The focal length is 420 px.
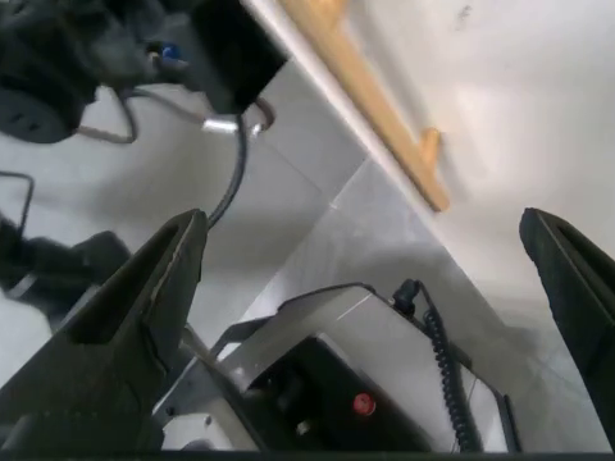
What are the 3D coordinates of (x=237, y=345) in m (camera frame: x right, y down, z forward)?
(-0.141, 0.234, 0.867)

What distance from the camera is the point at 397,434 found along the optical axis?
0.70 metres

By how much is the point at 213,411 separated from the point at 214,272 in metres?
0.51

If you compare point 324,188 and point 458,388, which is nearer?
point 458,388

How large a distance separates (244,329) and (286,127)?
424mm

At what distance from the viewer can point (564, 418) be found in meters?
0.59

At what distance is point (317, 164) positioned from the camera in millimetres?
926

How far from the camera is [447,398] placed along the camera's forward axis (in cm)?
68.8

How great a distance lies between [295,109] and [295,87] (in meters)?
0.04

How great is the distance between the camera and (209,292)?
42.78 inches

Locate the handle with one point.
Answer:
[363,95]

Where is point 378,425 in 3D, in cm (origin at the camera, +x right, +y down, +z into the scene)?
(12.3, 33.7, 71.4)

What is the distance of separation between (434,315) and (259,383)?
34.3 cm

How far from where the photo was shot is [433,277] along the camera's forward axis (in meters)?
0.79

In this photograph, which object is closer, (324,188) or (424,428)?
(424,428)

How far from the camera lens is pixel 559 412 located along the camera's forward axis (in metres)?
0.59

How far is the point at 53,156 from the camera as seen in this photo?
27.98 inches
